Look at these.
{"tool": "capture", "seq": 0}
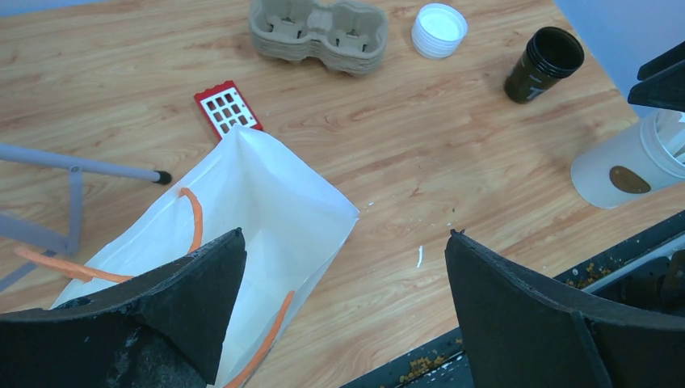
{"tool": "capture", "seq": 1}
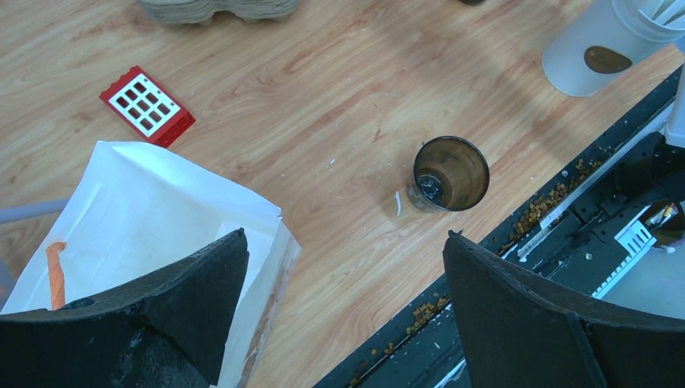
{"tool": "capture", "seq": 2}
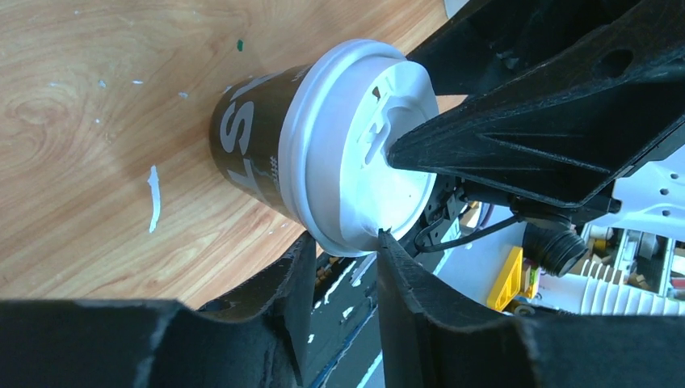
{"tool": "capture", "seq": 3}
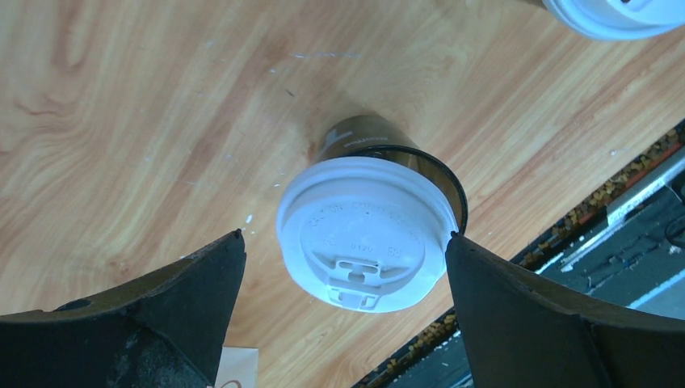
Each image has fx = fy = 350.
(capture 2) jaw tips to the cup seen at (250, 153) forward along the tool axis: 3.0 centimetres.
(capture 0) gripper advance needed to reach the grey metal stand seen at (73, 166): 15.5 centimetres.
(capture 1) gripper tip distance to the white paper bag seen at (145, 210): 13.4 centimetres.
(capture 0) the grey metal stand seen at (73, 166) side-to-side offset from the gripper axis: Left by 26.8 centimetres.
